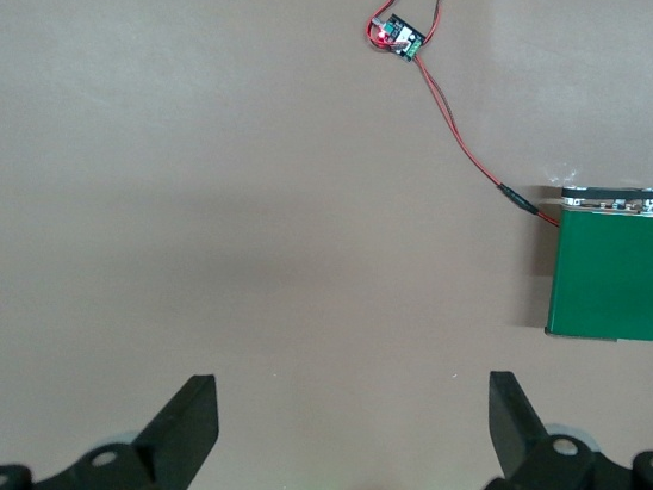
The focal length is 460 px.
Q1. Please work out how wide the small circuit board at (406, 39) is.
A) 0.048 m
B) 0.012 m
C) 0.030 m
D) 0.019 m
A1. A

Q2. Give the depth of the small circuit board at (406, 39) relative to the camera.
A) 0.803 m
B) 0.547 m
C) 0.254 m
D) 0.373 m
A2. B

